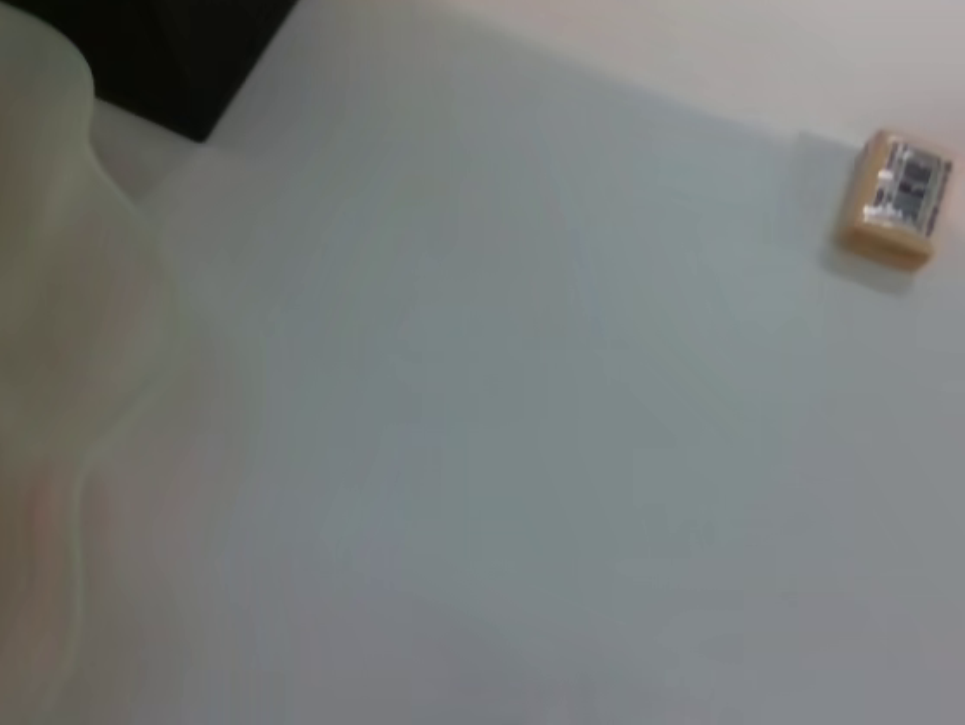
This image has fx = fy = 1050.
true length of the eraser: 4 centimeters
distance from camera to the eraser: 28 centimeters
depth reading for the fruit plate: 27 centimeters
